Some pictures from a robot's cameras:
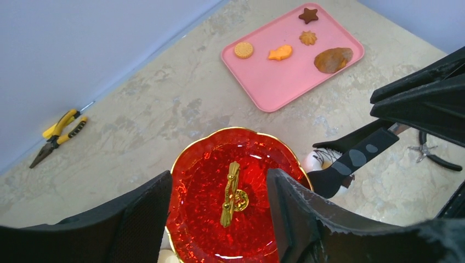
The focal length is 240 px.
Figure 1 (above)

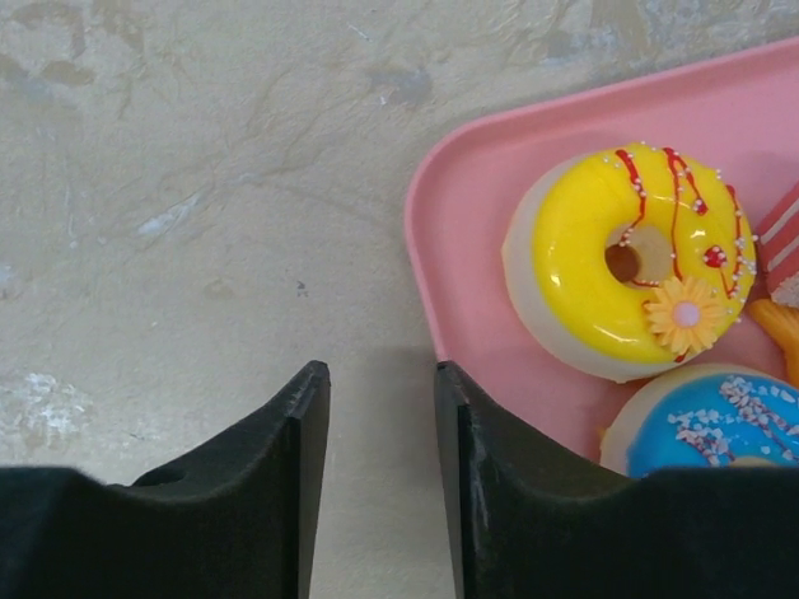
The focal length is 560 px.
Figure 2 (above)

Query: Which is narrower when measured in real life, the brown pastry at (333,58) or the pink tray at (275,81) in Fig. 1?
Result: the brown pastry
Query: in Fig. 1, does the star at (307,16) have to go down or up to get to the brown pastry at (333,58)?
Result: down
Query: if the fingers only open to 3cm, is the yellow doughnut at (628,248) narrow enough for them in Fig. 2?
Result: no
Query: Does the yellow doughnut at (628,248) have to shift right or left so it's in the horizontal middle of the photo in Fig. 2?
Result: left
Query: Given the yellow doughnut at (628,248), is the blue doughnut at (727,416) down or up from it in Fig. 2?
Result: down
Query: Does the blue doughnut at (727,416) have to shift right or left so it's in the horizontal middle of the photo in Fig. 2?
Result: left
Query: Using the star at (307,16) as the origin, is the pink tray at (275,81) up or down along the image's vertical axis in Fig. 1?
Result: down
